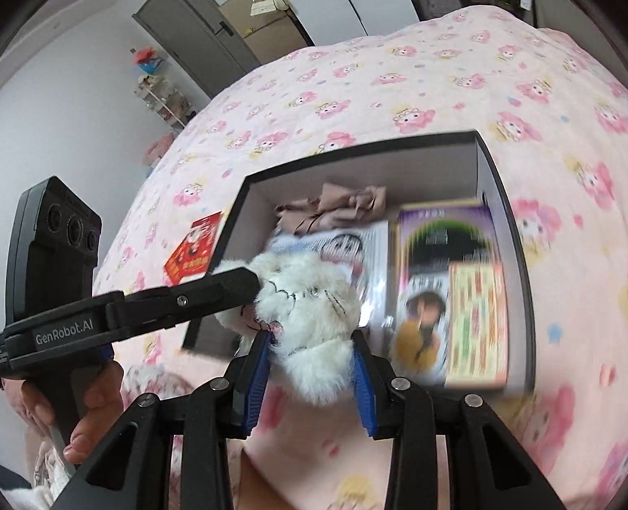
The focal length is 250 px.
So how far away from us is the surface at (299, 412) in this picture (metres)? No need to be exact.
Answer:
0.23 metres, roughly.
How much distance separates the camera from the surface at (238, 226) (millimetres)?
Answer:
Roughly 311 millimetres.
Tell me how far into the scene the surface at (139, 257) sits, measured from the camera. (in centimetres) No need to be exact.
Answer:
Close to 58 centimetres.
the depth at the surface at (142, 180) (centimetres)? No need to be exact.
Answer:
It's about 186 centimetres away.
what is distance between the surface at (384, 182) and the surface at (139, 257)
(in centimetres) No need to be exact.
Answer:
About 64 centimetres.
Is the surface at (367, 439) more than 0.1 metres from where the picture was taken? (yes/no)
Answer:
Yes
